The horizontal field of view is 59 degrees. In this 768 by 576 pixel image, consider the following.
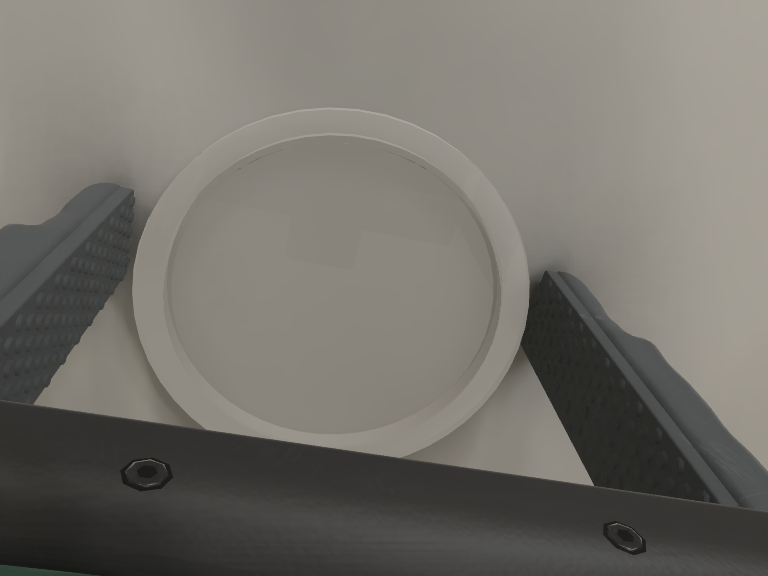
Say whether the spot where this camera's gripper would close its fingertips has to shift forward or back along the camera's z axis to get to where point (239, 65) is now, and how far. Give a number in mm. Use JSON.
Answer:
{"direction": "back", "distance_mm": 19}

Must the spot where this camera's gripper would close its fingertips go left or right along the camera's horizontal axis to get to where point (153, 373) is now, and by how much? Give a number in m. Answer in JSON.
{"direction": "left", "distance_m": 0.056}

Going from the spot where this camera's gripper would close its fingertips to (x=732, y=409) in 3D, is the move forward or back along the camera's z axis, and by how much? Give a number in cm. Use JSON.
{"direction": "forward", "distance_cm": 3.3}

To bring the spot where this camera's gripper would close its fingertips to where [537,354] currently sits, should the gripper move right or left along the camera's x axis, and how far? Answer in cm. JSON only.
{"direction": "right", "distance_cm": 5.3}

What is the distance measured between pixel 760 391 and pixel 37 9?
0.231 metres

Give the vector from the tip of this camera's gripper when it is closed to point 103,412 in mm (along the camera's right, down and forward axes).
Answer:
(-72, 42, 18)

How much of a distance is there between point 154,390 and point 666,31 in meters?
0.171

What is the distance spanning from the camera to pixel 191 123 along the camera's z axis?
0.171m

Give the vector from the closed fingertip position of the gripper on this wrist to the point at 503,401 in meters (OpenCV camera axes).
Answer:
(0.049, 0.040, 0.026)

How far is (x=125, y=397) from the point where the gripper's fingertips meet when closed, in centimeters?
7.7

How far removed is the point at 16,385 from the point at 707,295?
0.181m

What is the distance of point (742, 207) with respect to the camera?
7.50 inches

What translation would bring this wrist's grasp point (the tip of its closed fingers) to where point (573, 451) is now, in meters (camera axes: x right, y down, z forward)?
(0.074, 0.058, 0.036)

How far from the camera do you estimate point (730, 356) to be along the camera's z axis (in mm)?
210

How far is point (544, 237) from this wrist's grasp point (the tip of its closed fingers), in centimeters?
5.8

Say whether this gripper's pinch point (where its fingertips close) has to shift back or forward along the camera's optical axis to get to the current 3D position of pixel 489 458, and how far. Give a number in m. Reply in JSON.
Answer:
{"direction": "forward", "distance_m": 0.035}

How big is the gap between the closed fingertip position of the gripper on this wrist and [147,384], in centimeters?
6.9

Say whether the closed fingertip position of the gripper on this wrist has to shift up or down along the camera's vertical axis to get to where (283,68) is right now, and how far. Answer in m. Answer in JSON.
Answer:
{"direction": "up", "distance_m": 0.049}

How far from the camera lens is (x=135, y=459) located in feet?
0.220

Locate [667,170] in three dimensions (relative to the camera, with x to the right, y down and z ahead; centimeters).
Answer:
(7.7, -3.2, 18.4)
